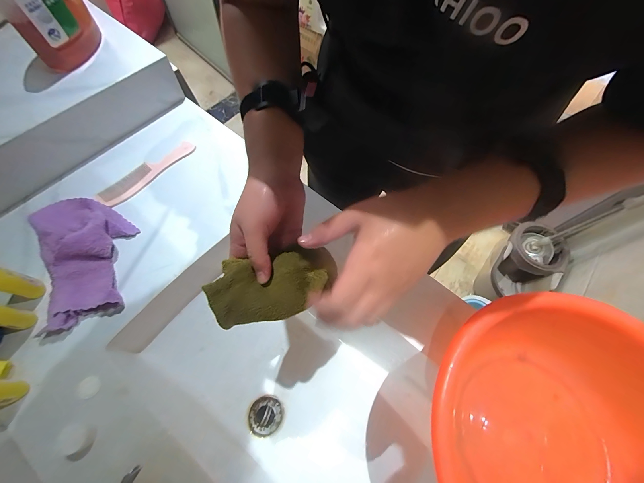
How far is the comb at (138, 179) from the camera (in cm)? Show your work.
Edges: (102, 203), (192, 144)
Physical span: about 21.8 cm
Apparent span = sqrt((192 - 102)^2 + (203 - 144)^2) = 108 px
Focal length: about 280 px
Depth = focal length * physical span / apparent span = 280 * 21.8 / 108 = 56.5 cm
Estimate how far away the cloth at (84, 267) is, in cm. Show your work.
Edges: (69, 199), (69, 331)
Physical span: about 22.4 cm
Apparent span = 331 - 199 = 132 px
Depth = focal length * physical span / apparent span = 280 * 22.4 / 132 = 47.5 cm
